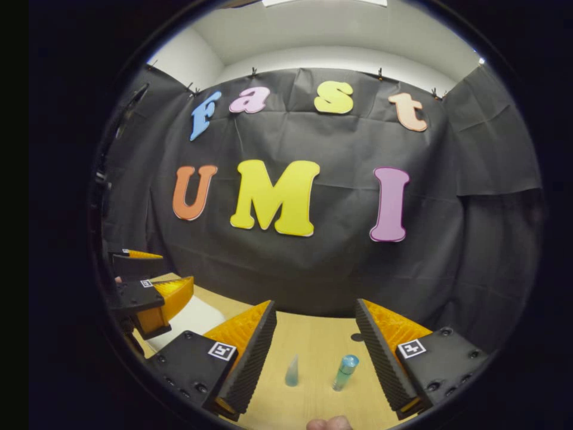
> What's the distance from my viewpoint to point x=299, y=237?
about 74.4 cm
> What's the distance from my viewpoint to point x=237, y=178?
about 84.4 cm
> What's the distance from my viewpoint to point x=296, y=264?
about 73.9 cm
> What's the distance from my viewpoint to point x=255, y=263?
about 78.4 cm
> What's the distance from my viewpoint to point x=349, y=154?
about 72.8 cm
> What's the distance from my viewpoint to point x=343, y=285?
about 70.3 cm
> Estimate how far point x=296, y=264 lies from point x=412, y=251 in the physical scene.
about 47.3 cm
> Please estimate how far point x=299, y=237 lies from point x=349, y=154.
about 42.3 cm
